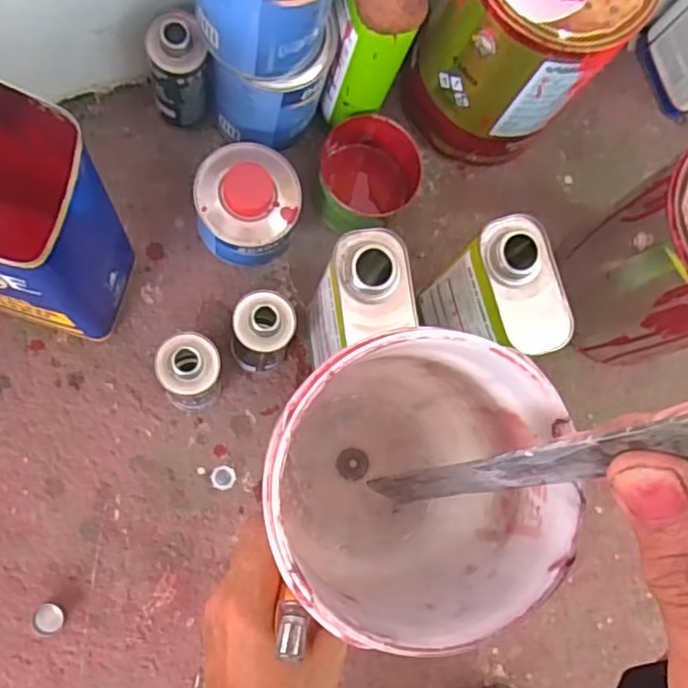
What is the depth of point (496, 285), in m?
0.56
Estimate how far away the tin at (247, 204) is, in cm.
63.3
